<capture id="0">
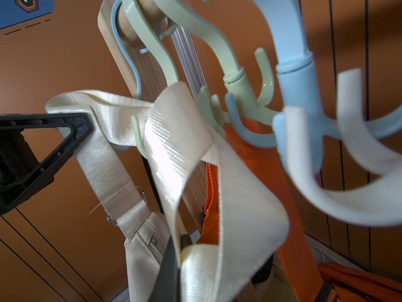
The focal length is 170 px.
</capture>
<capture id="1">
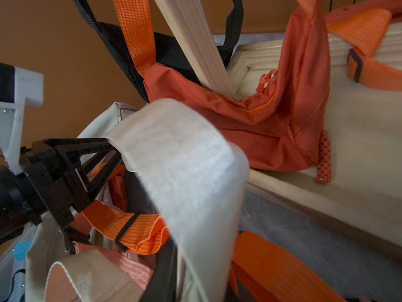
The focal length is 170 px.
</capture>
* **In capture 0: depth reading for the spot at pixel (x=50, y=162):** 120 mm
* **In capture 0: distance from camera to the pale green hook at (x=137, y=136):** 125 mm
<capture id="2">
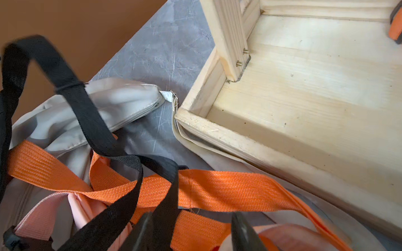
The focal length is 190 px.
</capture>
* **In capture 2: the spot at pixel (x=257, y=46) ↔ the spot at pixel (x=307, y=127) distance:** 139 mm
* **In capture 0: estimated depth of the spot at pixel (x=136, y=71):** 150 mm
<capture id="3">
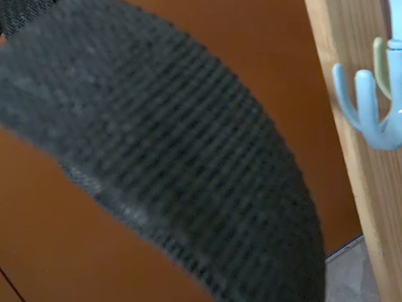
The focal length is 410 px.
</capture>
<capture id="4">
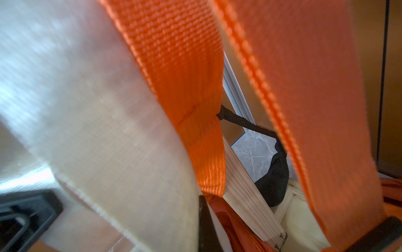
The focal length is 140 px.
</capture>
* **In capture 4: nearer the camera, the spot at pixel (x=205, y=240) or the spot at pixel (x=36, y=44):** the spot at pixel (x=36, y=44)
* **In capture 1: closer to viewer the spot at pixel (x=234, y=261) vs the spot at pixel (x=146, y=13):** the spot at pixel (x=234, y=261)
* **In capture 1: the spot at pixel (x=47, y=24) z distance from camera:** 350 mm
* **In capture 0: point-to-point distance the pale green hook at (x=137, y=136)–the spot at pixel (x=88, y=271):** 644 mm
